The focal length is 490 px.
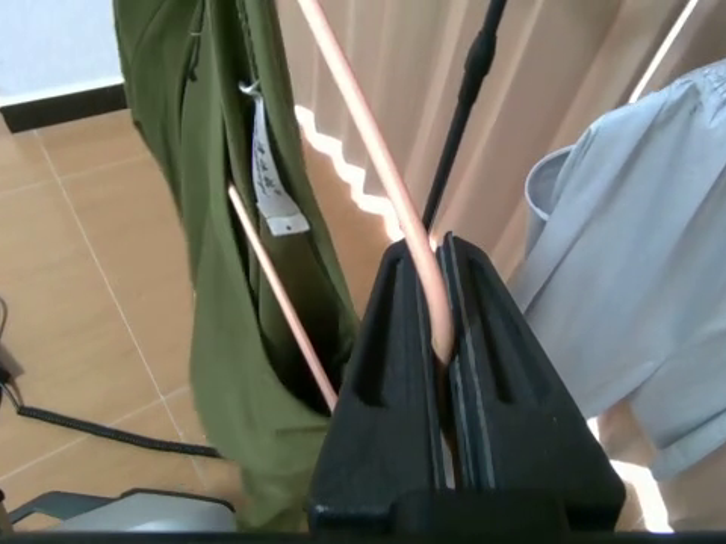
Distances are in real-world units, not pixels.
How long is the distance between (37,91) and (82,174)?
342mm

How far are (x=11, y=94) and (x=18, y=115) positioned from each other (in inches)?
2.46

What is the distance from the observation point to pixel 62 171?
4.843 ft

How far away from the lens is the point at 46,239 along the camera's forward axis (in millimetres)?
1335

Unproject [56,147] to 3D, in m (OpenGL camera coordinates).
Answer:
(-0.918, 0.376, -1.531)

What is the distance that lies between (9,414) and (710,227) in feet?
4.18

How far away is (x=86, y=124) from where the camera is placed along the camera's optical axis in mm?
1595

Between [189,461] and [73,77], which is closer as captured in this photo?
[189,461]

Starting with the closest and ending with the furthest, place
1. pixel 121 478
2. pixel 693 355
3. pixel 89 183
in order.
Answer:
pixel 693 355 < pixel 121 478 < pixel 89 183

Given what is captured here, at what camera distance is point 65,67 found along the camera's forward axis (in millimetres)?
1562

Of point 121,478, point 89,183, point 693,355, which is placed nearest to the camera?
point 693,355

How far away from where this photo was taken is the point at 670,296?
435 mm

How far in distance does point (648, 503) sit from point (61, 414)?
127.4cm

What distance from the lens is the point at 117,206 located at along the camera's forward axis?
1415 mm

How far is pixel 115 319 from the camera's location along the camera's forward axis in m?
1.21

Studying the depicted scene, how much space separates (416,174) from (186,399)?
2.626 feet

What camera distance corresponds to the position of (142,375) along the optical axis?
1.14m

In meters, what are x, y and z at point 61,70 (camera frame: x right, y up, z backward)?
(-0.924, 0.621, -1.561)

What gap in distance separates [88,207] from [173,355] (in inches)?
21.46

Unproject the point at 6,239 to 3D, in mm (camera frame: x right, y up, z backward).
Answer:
(-921, 84, -1327)

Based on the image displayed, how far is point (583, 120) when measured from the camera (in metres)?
0.76

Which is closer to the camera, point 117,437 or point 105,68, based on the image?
point 117,437
